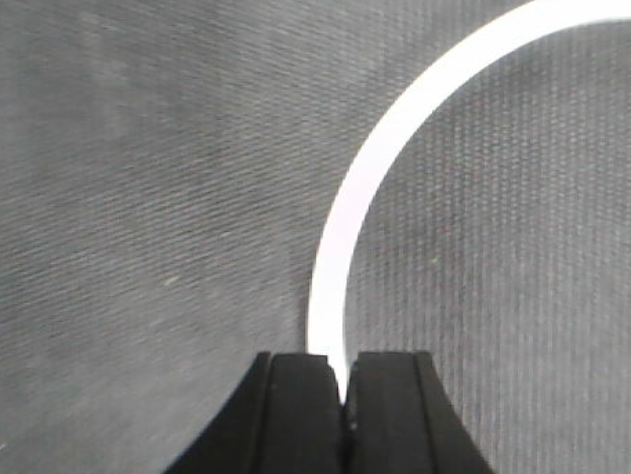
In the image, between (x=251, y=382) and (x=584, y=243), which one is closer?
(x=251, y=382)

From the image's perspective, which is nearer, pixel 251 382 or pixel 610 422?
pixel 251 382

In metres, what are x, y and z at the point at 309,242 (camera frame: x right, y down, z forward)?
(-0.001, 0.001, 0.172)

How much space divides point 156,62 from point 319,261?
63mm

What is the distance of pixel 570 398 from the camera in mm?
173

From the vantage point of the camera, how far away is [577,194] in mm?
164

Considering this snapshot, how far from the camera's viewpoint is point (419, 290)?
16.9 centimetres

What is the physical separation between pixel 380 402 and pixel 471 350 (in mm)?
84

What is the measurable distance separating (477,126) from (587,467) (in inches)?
3.58

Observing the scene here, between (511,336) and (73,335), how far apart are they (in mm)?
111

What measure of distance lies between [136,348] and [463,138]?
3.89 inches

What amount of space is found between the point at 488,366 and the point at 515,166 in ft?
0.17

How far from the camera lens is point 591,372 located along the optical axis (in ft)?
0.56

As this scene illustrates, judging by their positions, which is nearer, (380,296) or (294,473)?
(294,473)

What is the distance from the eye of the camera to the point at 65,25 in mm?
166

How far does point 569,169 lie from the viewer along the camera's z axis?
16.3 cm

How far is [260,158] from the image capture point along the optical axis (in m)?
0.17

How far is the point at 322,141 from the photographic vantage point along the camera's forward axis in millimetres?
166

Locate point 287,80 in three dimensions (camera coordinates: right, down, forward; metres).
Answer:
(-0.007, -0.038, 0.164)

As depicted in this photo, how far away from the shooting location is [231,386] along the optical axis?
17.9cm

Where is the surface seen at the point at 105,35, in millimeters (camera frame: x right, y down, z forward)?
(-51, -49, 166)
